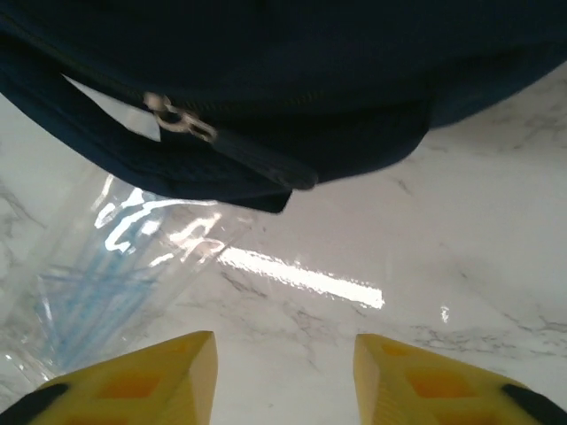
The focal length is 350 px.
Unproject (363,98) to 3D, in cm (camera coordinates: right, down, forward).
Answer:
(2.1, -3.1, 9.3)

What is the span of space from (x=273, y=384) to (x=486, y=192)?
0.533 ft

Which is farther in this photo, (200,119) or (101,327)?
(101,327)

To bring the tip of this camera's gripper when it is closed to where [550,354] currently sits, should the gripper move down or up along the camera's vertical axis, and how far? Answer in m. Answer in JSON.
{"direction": "down", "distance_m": 0.032}

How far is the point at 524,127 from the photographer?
0.450 ft

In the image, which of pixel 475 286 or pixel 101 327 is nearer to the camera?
pixel 475 286

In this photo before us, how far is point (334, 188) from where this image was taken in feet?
0.541

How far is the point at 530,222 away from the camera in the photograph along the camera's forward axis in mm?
148

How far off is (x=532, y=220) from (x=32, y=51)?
0.197 metres

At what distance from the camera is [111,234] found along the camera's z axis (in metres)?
0.208

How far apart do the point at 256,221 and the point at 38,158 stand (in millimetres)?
139

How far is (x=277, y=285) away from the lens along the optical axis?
7.48 inches

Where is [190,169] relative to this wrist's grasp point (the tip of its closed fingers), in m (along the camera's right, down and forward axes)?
(-0.031, -0.049, 0.015)

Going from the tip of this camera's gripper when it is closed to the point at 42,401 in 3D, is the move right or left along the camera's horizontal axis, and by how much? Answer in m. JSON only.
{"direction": "left", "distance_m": 0.042}

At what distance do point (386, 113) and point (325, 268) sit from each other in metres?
0.100

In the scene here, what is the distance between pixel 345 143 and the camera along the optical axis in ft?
0.326

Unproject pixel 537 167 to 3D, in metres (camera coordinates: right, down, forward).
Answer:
(0.103, -0.018, 0.141)

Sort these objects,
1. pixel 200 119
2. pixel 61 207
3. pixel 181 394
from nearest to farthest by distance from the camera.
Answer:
pixel 181 394, pixel 200 119, pixel 61 207

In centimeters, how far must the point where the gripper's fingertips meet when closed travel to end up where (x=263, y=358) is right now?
12.7

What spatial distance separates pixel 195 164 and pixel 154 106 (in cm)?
2.2

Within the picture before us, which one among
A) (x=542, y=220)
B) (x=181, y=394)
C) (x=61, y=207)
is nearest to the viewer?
(x=181, y=394)

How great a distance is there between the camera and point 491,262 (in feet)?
0.515

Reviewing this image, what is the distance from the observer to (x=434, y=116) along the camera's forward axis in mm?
98

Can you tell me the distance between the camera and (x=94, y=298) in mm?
229

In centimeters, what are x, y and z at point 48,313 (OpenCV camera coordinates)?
(-17.0, 7.3, 24.6)

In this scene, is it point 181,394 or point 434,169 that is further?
point 434,169

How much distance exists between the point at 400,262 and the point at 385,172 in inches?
1.79
